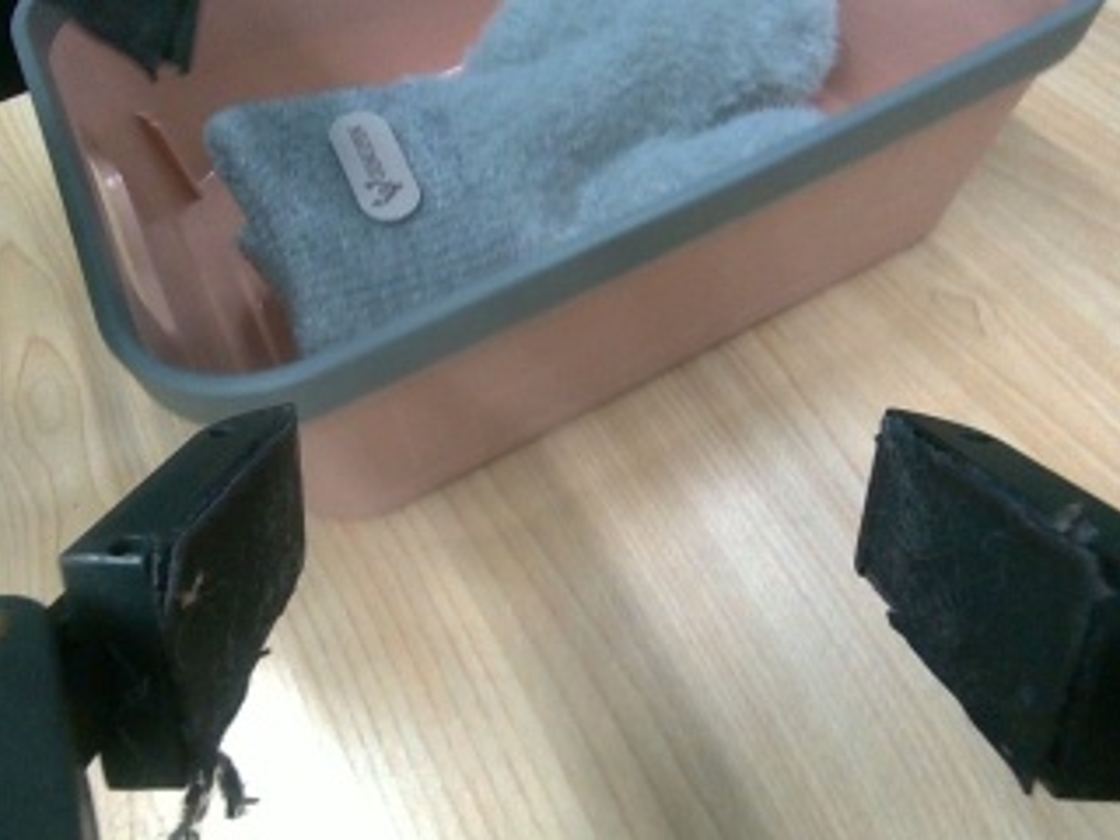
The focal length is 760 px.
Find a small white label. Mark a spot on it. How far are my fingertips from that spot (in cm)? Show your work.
Where the fingertips would meet: at (565, 477), depth ≈ 11.2 cm
Small white label: at (365, 145), depth ≈ 20.1 cm
Forward = object depth − fingertip depth = 20.1 − 11.2 = 8.9 cm
Right of the fingertips ≈ -4.6 cm
Down from the fingertips ≈ -8.2 cm
Straight-line distance = √(forward² + right² + down²) = √(8.9² + (-4.6)² + (-8.2)²) = 12.9 cm
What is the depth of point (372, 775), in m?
0.193
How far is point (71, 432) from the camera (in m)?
0.254
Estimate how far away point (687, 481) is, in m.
0.224
